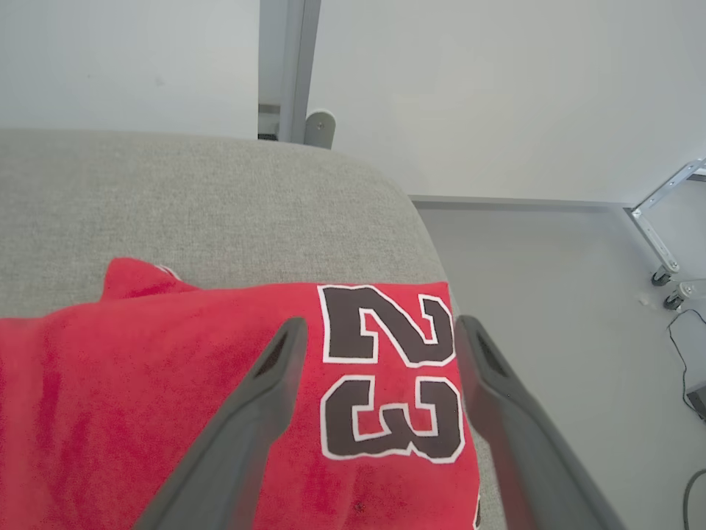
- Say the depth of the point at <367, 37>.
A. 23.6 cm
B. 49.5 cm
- B
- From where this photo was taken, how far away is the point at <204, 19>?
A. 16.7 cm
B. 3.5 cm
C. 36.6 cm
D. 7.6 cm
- C
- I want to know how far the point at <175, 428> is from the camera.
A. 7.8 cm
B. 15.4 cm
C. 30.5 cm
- B
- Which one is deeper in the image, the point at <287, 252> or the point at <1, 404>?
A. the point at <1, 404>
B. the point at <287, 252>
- B
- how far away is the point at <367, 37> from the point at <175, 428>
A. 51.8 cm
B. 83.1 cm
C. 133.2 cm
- A
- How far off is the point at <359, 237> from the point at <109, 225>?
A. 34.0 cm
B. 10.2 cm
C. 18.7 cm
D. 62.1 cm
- C
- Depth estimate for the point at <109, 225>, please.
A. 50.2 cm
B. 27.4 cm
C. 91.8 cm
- B
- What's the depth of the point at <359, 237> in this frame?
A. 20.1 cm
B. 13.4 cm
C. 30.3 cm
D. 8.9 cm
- C
